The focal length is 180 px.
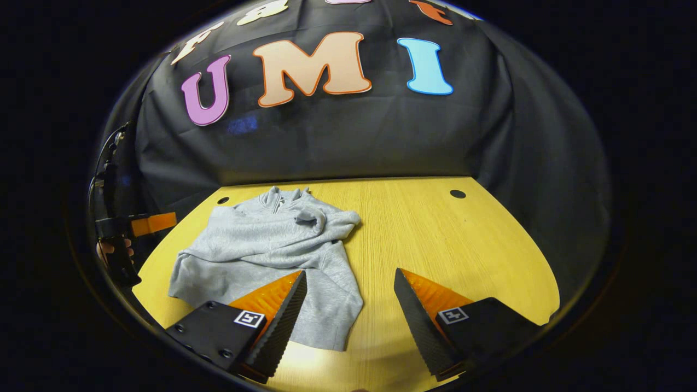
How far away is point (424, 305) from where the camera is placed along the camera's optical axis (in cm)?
8.0

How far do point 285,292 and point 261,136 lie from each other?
60.8cm

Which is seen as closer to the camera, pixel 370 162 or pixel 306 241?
pixel 306 241

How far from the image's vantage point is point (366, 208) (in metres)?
0.458

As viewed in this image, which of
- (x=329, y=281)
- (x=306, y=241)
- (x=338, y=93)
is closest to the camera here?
(x=329, y=281)

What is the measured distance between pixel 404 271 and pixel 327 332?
0.167 metres

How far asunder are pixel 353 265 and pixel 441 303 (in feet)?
0.762

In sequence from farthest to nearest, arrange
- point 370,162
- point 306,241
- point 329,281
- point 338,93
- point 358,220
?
1. point 370,162
2. point 338,93
3. point 358,220
4. point 306,241
5. point 329,281

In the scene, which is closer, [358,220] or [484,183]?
[358,220]

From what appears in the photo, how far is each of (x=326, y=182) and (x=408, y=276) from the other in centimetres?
53.6

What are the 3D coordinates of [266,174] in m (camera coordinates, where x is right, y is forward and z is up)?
(-0.321, 0.629, 0.096)

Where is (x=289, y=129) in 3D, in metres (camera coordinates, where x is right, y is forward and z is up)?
(-0.202, 0.538, 0.257)

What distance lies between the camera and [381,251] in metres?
0.318

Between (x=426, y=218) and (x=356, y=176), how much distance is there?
0.312 metres

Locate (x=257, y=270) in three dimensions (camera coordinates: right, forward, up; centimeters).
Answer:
(-17.3, 27.4, -15.9)

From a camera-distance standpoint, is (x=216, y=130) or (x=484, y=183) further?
(x=484, y=183)

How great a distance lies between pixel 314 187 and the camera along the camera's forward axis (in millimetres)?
599

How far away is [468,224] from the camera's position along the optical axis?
1.130 ft

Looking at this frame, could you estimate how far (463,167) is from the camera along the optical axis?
0.565 m

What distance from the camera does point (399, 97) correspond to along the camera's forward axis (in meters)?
0.471

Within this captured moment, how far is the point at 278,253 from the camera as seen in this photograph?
0.284m

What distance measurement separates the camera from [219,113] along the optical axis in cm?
44.4

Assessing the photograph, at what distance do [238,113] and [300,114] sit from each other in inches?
9.46
